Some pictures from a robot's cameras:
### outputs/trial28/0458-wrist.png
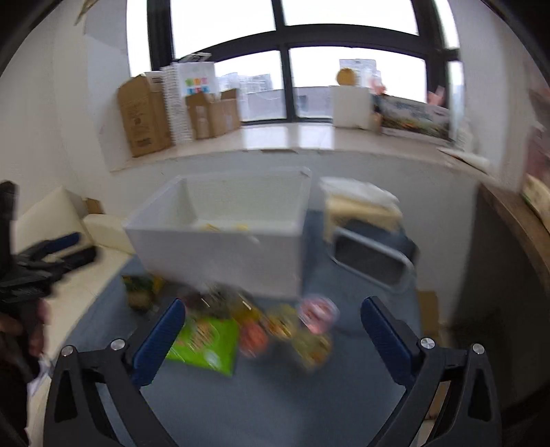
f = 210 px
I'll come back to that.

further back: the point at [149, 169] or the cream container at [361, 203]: the point at [149, 169]
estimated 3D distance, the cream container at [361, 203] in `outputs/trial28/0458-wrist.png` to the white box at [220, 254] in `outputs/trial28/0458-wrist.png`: 23.4 centimetres
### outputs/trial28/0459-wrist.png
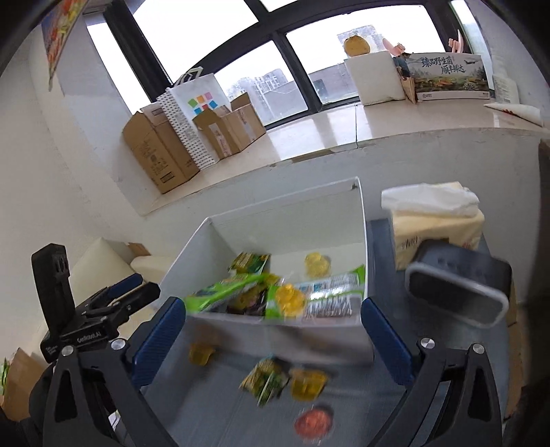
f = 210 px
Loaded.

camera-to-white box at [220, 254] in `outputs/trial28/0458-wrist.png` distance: 26.4 centimetres
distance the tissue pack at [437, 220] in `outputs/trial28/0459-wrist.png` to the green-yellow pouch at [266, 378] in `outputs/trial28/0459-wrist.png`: 27.0 centimetres
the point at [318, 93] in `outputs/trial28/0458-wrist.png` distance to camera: 82.4 centimetres
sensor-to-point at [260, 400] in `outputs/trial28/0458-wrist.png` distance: 18.3 centimetres
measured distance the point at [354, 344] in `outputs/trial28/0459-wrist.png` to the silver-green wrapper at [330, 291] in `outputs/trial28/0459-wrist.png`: 11.9 centimetres
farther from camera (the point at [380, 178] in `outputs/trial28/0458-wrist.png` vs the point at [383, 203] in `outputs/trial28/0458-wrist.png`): the point at [380, 178] in `outputs/trial28/0458-wrist.png`
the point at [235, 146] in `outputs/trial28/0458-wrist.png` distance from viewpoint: 57.2 centimetres
